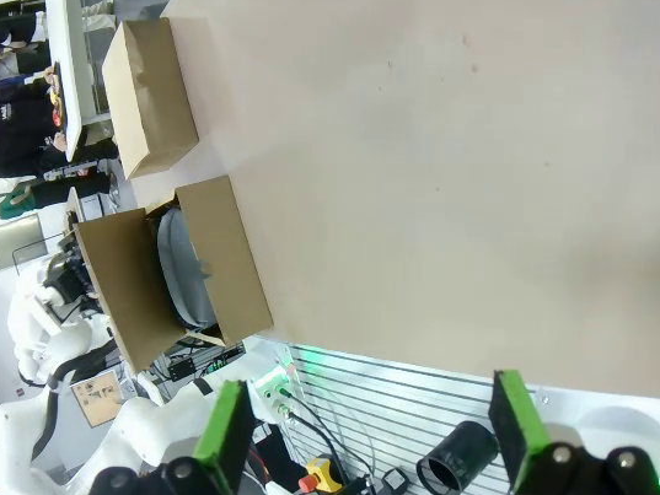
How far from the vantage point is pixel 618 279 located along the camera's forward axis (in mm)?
261

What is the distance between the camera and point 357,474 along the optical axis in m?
0.920

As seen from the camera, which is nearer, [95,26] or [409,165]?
[409,165]

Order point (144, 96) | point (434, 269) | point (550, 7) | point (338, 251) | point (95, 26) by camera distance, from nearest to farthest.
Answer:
point (550, 7) → point (434, 269) → point (338, 251) → point (144, 96) → point (95, 26)

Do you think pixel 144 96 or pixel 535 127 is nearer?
pixel 535 127

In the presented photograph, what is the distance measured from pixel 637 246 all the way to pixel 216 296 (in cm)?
54.2

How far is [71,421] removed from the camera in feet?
15.747

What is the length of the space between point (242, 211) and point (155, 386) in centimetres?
219.2

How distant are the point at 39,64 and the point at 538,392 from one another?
17.514ft

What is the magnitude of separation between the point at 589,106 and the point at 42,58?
5309 millimetres

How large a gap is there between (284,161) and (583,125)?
1.140 feet

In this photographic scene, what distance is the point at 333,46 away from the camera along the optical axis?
40.3 cm

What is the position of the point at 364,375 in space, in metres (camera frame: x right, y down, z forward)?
(0.062, 0.232, 0.780)

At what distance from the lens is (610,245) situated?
261mm

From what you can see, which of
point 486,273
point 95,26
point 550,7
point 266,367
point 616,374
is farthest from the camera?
point 95,26

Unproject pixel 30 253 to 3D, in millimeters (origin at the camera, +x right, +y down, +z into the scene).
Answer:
(-4379, 35, 5443)

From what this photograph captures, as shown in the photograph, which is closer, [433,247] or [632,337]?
[632,337]

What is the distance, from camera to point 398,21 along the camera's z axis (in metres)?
0.339

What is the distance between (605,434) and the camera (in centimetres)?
39.2

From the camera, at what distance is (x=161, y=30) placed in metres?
0.646

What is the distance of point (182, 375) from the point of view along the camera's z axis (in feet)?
8.086

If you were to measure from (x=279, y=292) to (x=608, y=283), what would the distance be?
448mm

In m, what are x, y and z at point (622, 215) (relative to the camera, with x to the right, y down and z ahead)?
(0.193, -0.023, 0.249)
